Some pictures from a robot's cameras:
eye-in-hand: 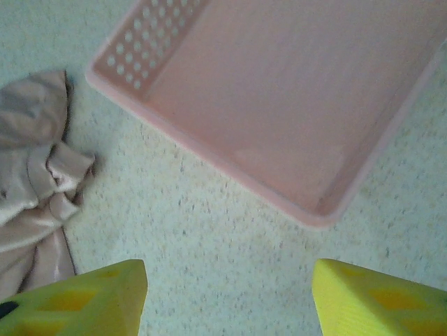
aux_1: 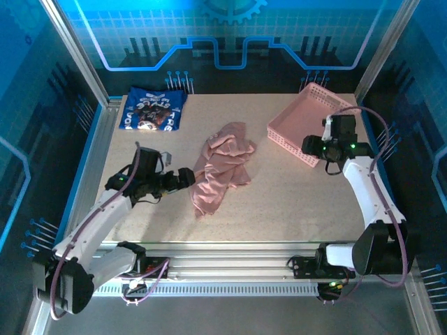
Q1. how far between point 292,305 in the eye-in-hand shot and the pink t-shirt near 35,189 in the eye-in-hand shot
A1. 27.8 cm

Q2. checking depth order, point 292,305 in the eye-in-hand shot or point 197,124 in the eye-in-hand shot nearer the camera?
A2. Point 292,305 in the eye-in-hand shot

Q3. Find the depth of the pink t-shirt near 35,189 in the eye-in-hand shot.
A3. 27.7 cm

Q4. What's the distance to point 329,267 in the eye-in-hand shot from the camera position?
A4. 8.1 cm

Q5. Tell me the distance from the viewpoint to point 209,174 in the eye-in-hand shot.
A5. 29.1 cm

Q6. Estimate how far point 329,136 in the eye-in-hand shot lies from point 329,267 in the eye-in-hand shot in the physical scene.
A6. 21.2 cm

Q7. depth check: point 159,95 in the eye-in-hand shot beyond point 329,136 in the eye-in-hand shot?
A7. Yes

